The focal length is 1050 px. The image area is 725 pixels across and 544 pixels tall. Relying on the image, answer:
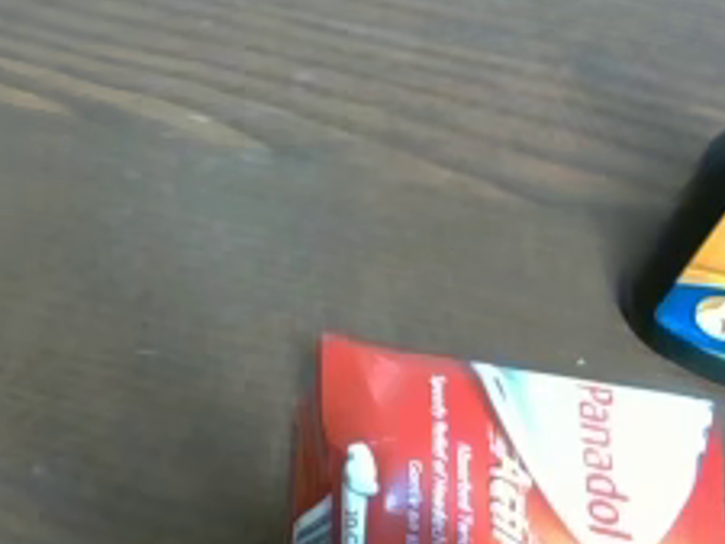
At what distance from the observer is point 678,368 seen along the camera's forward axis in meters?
0.289

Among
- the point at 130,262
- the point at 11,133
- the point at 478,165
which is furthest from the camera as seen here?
the point at 478,165

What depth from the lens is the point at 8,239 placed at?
271 millimetres

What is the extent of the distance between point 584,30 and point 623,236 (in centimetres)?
9.6

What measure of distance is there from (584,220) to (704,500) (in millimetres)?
114

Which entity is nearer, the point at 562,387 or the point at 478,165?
the point at 562,387

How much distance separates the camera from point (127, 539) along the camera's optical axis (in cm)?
22.3

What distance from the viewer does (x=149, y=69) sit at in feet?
1.070

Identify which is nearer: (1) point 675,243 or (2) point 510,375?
(2) point 510,375

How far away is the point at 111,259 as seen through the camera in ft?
0.897

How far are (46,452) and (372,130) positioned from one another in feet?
0.481

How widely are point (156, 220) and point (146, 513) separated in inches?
3.55

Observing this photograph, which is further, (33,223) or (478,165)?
(478,165)

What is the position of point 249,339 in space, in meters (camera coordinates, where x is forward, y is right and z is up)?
(0.266, -0.029, -0.017)

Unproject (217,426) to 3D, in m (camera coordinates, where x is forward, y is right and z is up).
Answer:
(0.247, -0.035, -0.037)

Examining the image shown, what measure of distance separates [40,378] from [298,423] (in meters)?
0.065

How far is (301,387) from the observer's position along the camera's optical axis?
0.852 ft

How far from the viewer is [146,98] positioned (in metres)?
0.317

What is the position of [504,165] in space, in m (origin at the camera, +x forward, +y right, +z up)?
(0.327, 0.040, 0.031)

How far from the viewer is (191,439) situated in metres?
0.243

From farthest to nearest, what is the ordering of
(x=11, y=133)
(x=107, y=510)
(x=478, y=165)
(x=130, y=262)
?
(x=478, y=165), (x=11, y=133), (x=130, y=262), (x=107, y=510)

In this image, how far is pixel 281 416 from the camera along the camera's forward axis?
25.2 cm

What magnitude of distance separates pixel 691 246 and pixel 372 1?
15.3cm
